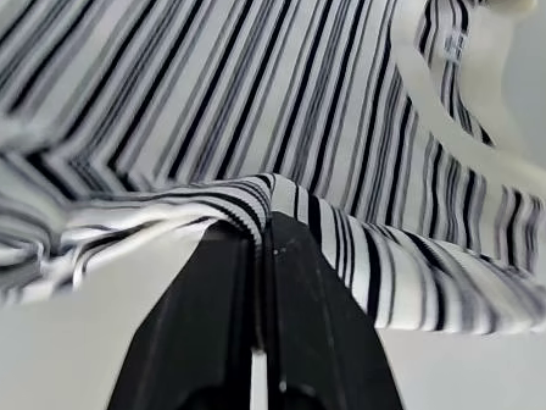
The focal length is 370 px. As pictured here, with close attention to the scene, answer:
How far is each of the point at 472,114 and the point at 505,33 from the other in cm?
8.4

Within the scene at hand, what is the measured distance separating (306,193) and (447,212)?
0.256 feet

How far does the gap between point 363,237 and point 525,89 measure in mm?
178

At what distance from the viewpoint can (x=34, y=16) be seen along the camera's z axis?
0.469 ft

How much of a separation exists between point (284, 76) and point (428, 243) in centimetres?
10.1

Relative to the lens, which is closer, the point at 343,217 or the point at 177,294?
the point at 177,294

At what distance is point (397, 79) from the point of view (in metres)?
0.197

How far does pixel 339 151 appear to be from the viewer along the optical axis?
0.171 metres

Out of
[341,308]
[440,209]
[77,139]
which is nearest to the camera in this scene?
[341,308]

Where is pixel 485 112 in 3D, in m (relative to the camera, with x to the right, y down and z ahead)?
(0.118, -0.051, 0.206)

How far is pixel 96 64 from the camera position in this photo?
0.470 feet

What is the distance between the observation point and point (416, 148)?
18.4 cm

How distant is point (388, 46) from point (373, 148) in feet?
0.220

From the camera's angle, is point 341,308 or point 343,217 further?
point 343,217

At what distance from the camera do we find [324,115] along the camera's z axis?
17.7 centimetres

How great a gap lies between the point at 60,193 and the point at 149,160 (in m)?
0.031

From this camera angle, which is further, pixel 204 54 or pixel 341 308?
pixel 204 54

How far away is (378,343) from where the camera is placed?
0.190 feet

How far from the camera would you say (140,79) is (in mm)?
147

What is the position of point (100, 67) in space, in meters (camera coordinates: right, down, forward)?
(-0.067, -0.053, 0.143)

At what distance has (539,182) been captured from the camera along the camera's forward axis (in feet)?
0.630

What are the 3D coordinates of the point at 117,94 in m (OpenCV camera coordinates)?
(-0.060, -0.042, 0.142)

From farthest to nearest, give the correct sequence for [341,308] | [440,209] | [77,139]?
[440,209], [77,139], [341,308]
